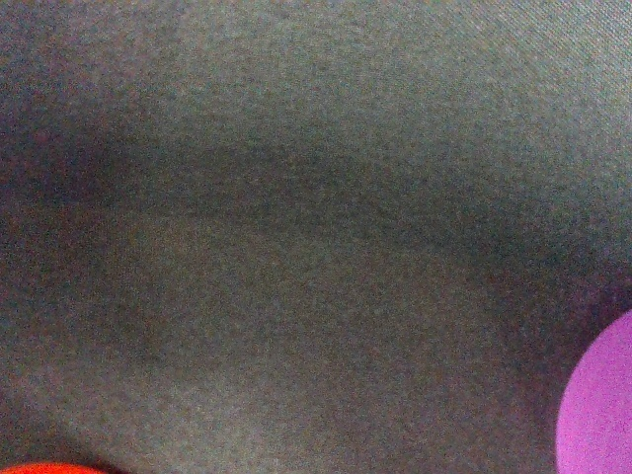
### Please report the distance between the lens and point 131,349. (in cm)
roughly 11.6 centimetres

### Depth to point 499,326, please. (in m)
roughly 0.115 metres

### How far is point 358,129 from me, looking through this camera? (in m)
roughly 0.115 metres

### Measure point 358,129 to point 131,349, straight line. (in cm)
roughly 6.1 centimetres

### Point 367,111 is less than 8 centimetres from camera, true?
no

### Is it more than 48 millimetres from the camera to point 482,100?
yes

